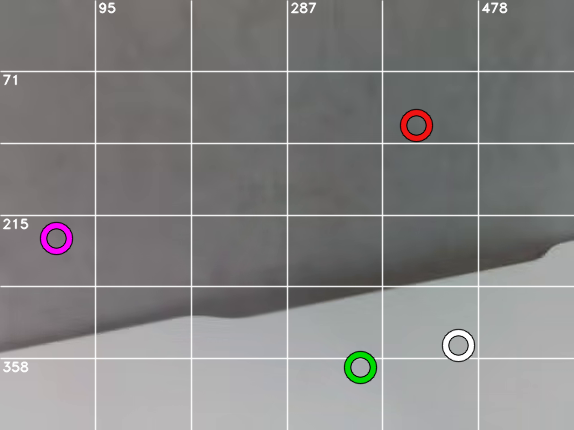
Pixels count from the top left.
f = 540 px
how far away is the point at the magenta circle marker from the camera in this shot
44.1 cm.
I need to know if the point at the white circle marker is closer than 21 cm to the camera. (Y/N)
N
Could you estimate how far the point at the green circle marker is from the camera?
Somewhere near 38.9 cm.
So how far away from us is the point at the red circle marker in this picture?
I'd say 50.1 cm.
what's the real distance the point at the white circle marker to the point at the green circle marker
Roughly 7.9 cm in a straight line.
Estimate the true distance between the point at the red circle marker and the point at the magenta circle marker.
Straight line: 32.6 cm.
